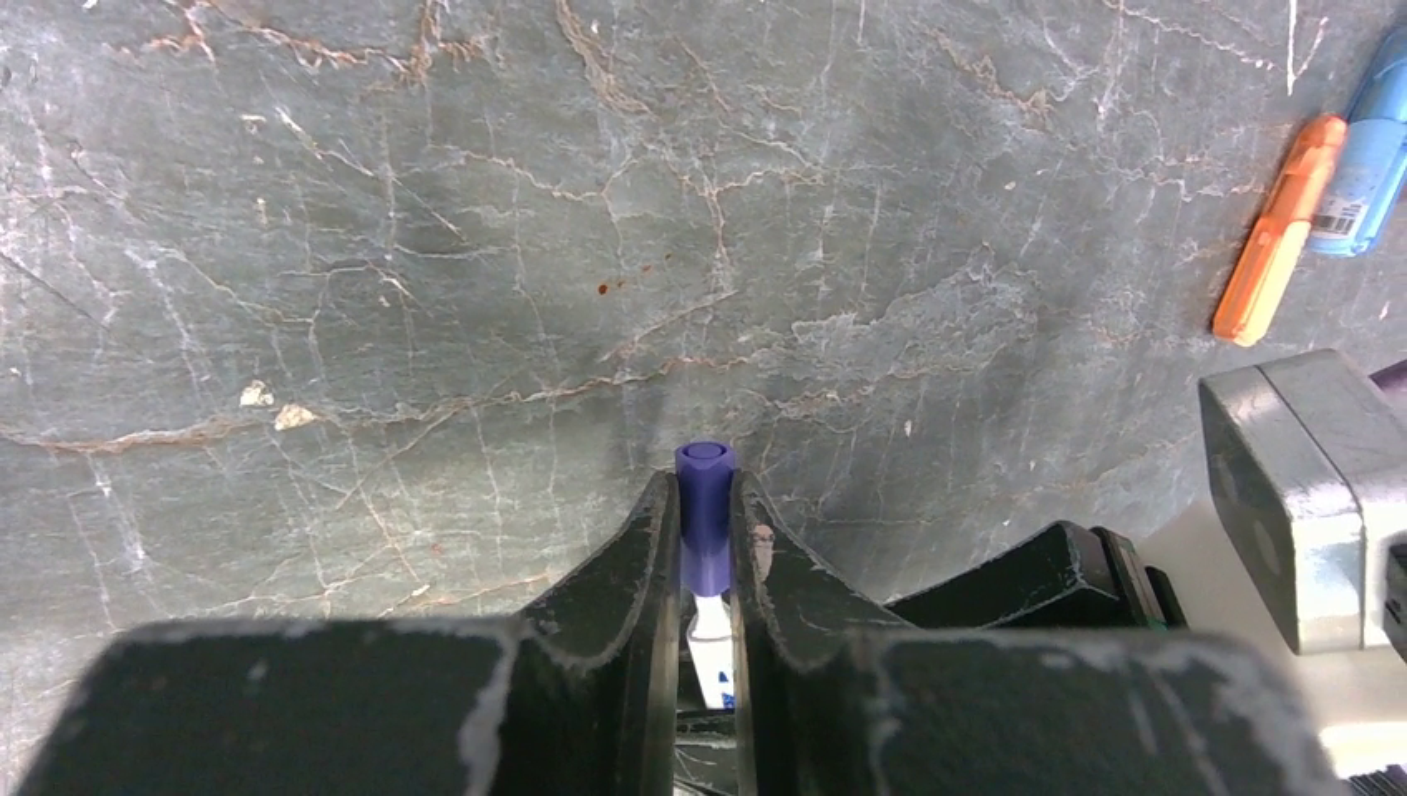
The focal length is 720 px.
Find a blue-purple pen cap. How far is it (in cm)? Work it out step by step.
Location: (705, 463)
Edge pixels: (705, 441), (705, 596)
Span in pixels = 596 − 441 = 155 px
Actual span ≈ 3.2 cm
Distance from the camera = focal length × actual span ÷ span in pixels = 720 × 3.2 ÷ 155 = 14.9 cm
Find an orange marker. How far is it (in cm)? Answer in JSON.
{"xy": [1268, 261], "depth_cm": 26.6}
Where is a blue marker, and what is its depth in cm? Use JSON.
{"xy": [1364, 186], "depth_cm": 26.5}
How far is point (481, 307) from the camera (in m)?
0.141
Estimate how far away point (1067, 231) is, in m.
0.219
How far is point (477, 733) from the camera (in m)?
0.033
